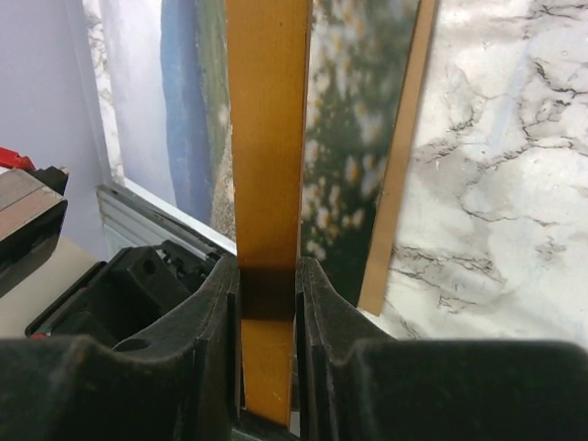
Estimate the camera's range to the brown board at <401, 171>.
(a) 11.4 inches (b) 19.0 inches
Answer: a
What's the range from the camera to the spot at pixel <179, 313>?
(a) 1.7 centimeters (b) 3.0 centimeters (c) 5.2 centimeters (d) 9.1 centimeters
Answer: d
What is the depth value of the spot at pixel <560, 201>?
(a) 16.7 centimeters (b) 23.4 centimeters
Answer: b
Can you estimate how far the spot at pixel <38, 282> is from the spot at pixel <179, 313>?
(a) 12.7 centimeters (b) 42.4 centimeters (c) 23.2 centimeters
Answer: a
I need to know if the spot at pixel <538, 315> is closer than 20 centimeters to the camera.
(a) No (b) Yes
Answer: a
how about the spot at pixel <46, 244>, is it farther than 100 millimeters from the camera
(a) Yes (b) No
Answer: a
